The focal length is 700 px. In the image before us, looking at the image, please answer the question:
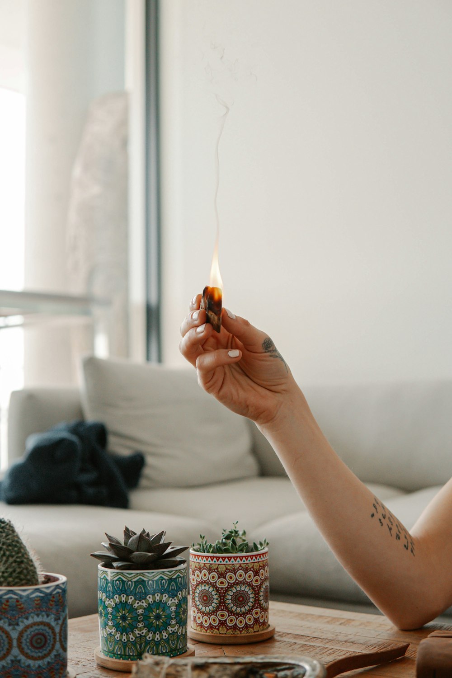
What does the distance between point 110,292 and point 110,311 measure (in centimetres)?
9

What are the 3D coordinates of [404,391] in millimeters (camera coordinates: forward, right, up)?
(2193, 561, -164)

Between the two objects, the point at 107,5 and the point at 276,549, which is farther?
the point at 107,5

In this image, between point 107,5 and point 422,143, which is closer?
point 422,143

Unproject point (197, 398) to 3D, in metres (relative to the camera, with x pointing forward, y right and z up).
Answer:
(2.26, -0.09, -0.19)

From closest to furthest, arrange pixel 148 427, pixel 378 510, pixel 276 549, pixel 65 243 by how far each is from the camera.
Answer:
pixel 378 510, pixel 276 549, pixel 148 427, pixel 65 243

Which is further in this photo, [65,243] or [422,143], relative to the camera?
[65,243]

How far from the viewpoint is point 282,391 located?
0.80m

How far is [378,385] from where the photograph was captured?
2250 millimetres

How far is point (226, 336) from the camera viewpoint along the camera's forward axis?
0.79 metres

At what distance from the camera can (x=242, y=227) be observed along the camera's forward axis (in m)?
2.58

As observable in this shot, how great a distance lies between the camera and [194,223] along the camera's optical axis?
2969 mm

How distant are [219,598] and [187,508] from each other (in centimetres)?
110

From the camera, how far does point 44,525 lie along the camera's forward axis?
56.9 inches

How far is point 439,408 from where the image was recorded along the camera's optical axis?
2135 millimetres

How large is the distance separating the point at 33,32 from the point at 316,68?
4.10 ft

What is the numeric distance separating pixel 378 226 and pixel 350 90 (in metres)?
0.47

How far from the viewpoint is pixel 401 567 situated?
78 centimetres

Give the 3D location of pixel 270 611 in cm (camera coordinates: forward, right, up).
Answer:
(85, 5, -33)

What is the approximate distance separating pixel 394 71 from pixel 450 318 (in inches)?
33.5

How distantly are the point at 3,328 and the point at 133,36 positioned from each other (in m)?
1.55

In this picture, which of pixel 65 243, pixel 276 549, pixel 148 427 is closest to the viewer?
pixel 276 549

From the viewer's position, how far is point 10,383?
2693 millimetres
